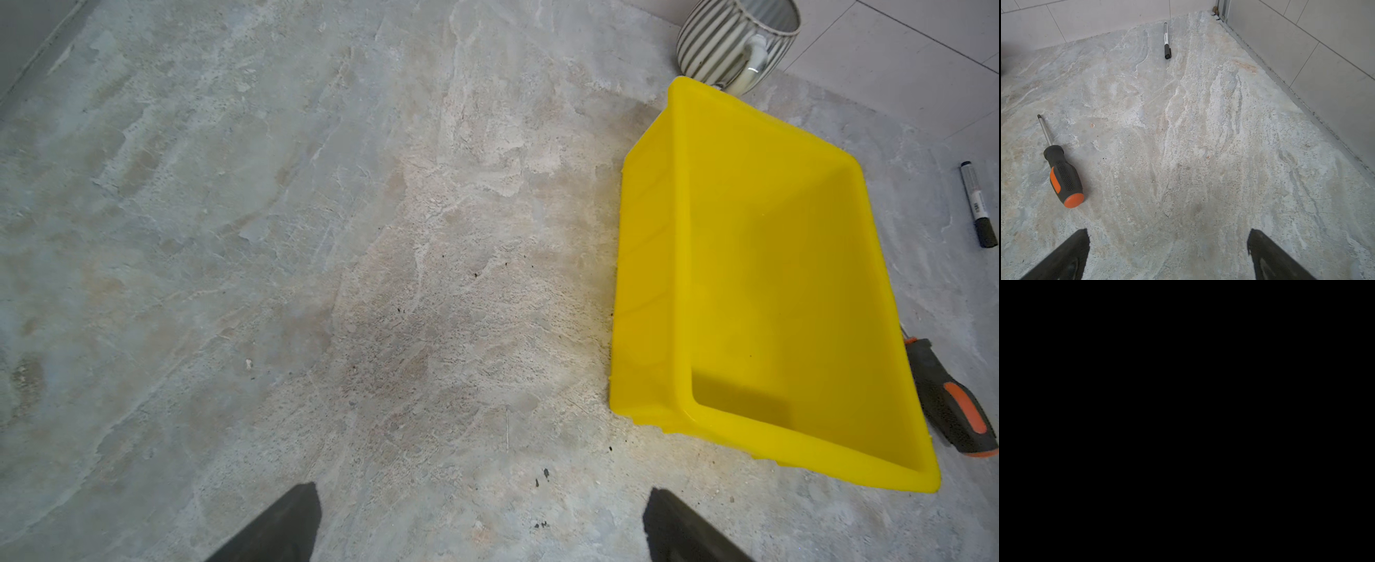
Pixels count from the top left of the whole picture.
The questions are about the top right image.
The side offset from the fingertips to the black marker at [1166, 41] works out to 0.1in left.
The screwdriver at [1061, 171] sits 6.8in from the gripper's fingertips.
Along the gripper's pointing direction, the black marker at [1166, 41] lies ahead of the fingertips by 14.4in.
